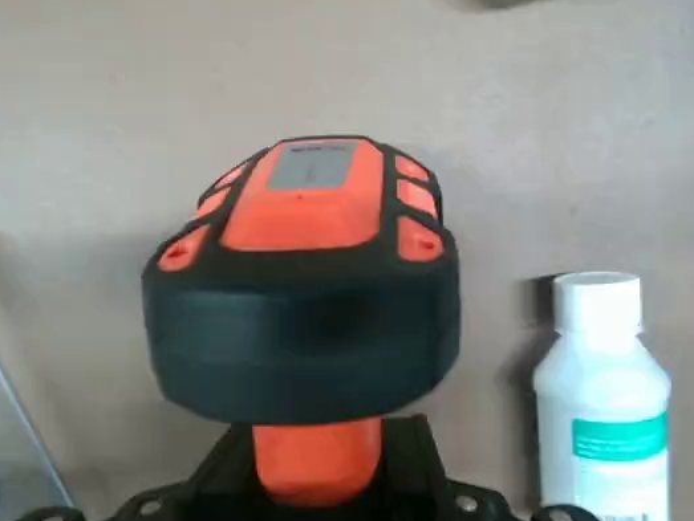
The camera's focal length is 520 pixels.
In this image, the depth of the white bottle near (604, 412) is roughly 17 centimetres.
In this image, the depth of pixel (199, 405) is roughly 8 centimetres.
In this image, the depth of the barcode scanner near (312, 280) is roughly 8 centimetres.
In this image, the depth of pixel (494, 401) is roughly 21 centimetres.
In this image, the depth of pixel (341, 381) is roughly 8 centimetres.
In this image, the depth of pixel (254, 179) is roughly 12 centimetres.
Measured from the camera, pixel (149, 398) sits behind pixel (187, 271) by 14 centimetres.
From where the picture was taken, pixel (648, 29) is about 19 centimetres away.
